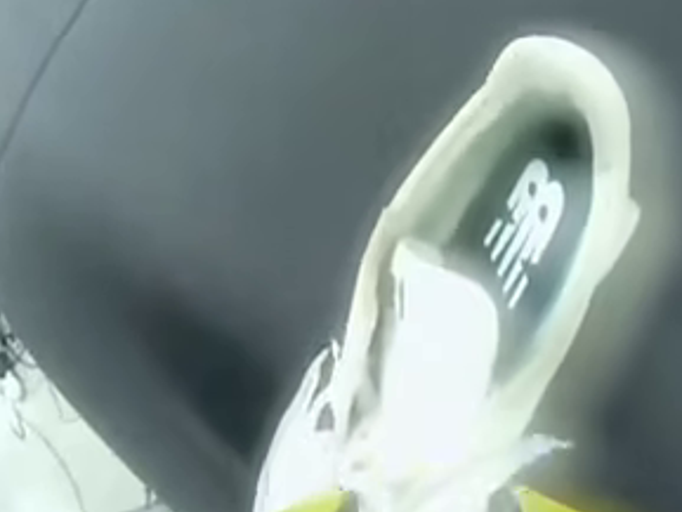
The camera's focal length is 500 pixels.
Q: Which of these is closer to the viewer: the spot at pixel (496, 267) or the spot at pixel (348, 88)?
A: It's the spot at pixel (496, 267).
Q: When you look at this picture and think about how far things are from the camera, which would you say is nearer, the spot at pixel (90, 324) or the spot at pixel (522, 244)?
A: The spot at pixel (522, 244), by the look of it.
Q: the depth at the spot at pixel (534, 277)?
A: The spot at pixel (534, 277) sits about 183 millimeters away.
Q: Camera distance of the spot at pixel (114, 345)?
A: I'd say 323 millimeters.
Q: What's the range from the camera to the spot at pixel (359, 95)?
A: Estimated at 282 millimeters.
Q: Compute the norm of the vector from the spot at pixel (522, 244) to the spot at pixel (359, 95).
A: ~142 millimeters
